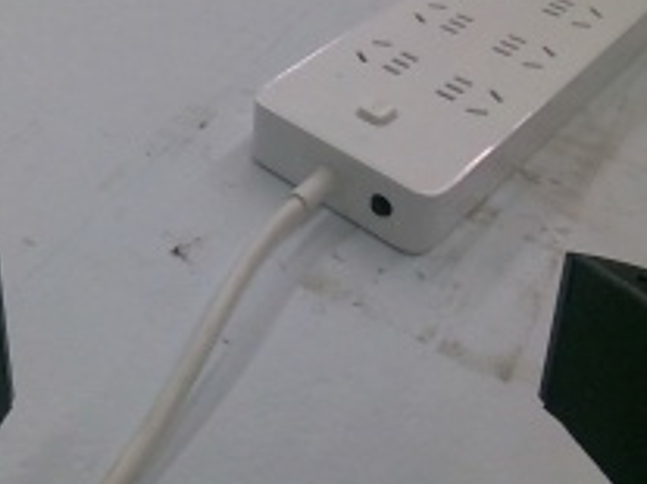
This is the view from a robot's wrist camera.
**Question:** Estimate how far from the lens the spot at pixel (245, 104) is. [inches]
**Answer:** About 12.4 in.

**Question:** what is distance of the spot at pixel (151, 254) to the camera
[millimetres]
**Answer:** The camera is 247 mm from the spot at pixel (151, 254).

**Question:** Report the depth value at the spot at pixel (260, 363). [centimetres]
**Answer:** The depth is 21.9 cm.

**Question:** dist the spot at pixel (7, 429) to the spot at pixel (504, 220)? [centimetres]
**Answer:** About 19.4 cm.

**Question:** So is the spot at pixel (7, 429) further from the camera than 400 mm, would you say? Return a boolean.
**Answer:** False

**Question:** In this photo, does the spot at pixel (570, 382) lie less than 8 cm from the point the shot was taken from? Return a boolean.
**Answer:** False

